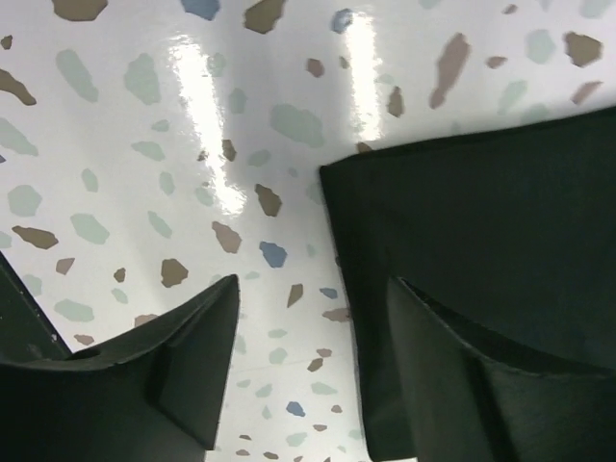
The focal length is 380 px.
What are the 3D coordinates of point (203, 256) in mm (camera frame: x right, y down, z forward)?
(-60, 11, 204)

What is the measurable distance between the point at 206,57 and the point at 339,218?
0.094m

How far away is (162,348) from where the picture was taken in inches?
3.06

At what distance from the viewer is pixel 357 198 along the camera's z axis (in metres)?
0.187

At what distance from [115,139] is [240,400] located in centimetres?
19.0

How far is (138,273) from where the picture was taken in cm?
20.6

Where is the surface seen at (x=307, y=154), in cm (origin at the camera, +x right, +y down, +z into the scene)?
(-0.4, -3.9, 18.0)

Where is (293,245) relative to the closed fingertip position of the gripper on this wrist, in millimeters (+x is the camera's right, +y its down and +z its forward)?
(-11, -13, 56)

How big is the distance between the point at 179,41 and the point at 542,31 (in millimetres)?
153

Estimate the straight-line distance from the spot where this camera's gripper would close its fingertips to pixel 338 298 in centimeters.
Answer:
8.0

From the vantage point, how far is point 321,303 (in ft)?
0.744

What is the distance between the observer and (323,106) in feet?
0.556

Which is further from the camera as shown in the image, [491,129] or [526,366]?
[491,129]

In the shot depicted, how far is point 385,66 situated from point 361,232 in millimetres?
79

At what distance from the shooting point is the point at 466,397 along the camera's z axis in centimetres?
7.3

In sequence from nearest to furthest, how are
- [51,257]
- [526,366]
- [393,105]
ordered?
1. [526,366]
2. [393,105]
3. [51,257]

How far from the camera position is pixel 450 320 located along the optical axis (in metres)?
0.100

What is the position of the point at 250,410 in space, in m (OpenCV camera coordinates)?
(-0.047, 0.125, 0.272)

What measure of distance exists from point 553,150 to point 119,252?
8.80 inches

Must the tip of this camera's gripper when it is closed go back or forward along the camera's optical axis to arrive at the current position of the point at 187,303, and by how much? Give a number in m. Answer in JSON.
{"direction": "back", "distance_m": 0.038}

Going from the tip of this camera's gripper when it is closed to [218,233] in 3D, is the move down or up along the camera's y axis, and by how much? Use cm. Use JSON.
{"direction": "up", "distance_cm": 2.0}

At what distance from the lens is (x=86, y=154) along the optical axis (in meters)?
0.172

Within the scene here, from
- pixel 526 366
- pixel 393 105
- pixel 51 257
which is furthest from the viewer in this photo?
pixel 51 257

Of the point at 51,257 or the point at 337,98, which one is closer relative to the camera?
the point at 337,98

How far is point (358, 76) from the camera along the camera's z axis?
16.4 centimetres

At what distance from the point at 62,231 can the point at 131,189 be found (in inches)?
1.79

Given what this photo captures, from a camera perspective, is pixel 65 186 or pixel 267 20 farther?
pixel 65 186
